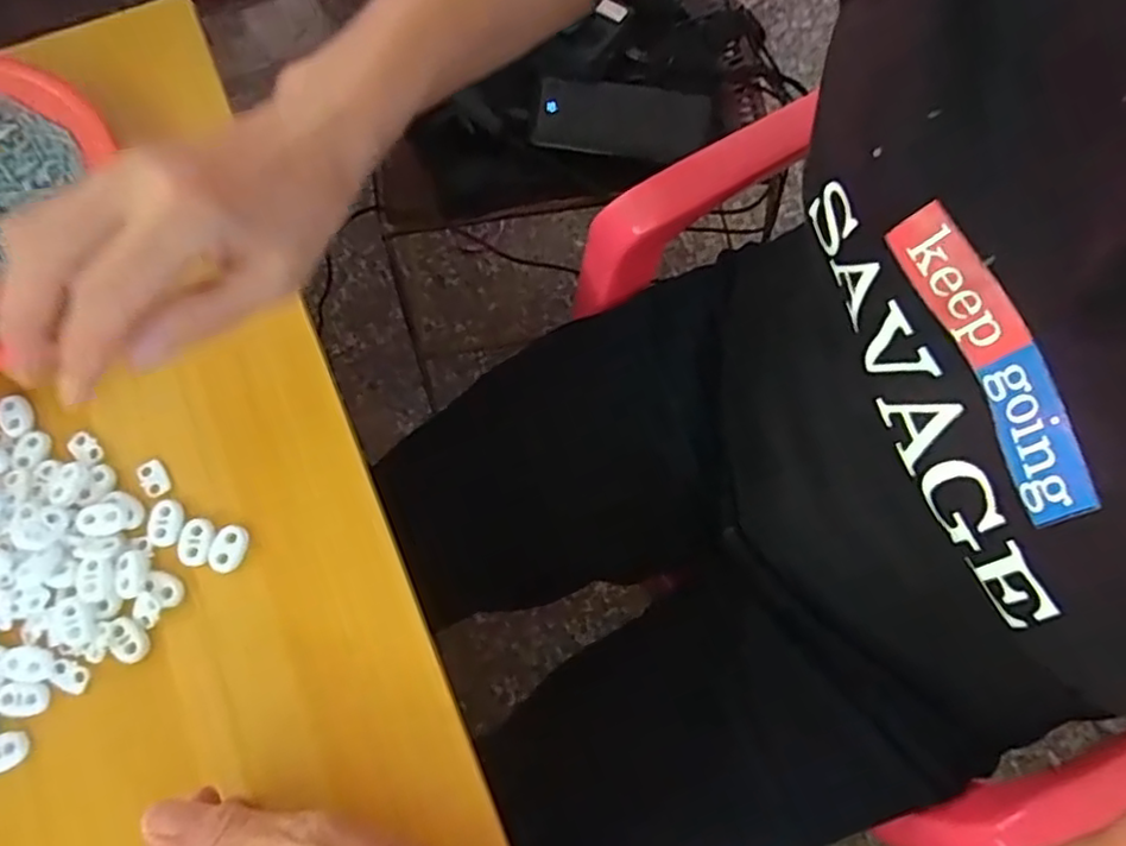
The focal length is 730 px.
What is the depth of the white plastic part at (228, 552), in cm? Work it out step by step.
Opposite edges: (227, 525), (227, 573)
Real size ≈ 2.3 cm
Size in the image = 573 − 525 = 48 px
Depth = focal length × real size ÷ size in the image = 730 × 2.3 ÷ 48 = 35.0 cm
